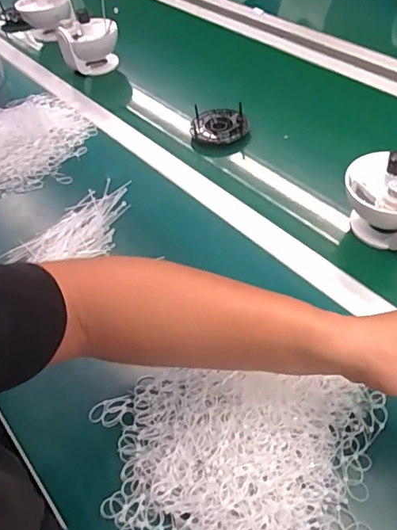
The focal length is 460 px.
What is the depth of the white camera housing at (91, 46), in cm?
98.6
